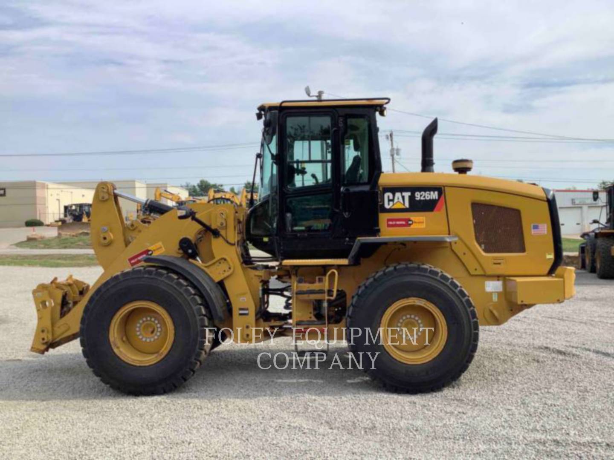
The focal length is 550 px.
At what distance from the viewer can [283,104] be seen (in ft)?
18.9

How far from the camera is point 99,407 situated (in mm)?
5004

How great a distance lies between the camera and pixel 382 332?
5340 mm

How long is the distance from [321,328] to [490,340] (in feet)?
9.93

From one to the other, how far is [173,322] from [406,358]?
2.28 metres

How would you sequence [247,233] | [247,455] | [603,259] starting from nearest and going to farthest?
1. [247,455]
2. [247,233]
3. [603,259]

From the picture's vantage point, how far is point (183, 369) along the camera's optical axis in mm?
5348

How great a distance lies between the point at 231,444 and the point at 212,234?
7.74ft

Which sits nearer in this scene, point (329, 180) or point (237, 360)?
point (329, 180)

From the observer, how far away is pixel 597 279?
15.5 m

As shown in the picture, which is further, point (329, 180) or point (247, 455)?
point (329, 180)

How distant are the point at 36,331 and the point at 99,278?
0.80m

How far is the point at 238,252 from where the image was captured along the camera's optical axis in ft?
19.3

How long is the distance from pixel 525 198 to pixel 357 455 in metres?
3.39

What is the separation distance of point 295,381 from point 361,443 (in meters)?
1.75

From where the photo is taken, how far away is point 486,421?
4.47m

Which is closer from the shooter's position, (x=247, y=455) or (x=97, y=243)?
(x=247, y=455)

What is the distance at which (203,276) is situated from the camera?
5617 mm

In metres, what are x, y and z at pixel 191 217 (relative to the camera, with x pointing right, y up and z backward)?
(-1.22, 0.14, -5.88)

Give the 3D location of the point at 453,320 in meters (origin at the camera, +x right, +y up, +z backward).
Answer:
(1.40, -0.87, -5.28)

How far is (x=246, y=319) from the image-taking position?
5703 millimetres

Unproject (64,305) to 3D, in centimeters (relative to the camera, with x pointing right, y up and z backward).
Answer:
(-263, -82, -600)

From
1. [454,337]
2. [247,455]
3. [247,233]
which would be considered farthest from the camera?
[247,233]
